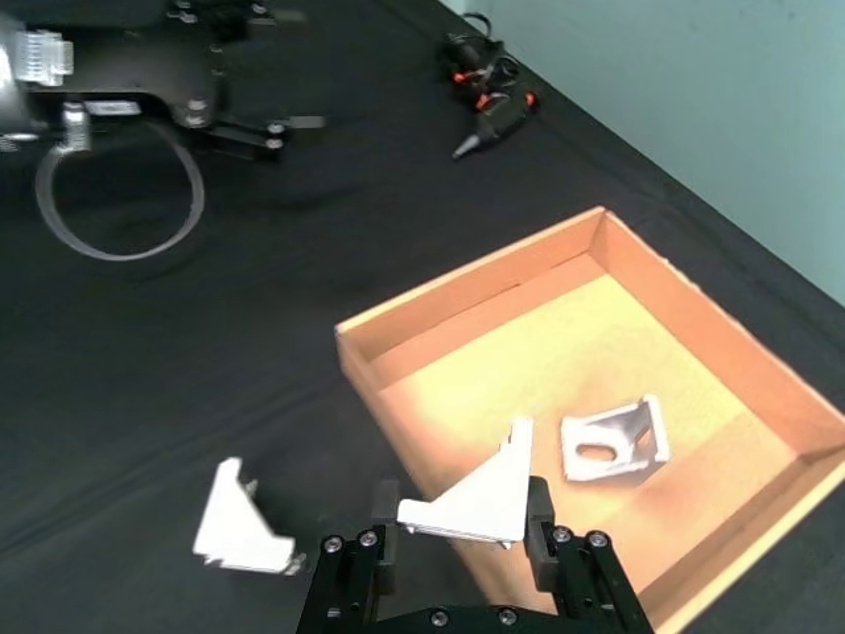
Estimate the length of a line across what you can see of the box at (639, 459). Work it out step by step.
Physical size ≈ 20.4 cm
Endpoints: (436, 278), (753, 561)
Size in the image = √((753 − 436)² + (561 − 278)²) = 425 px
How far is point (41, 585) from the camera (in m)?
0.234
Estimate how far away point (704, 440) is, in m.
0.298
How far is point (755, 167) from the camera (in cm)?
65.0
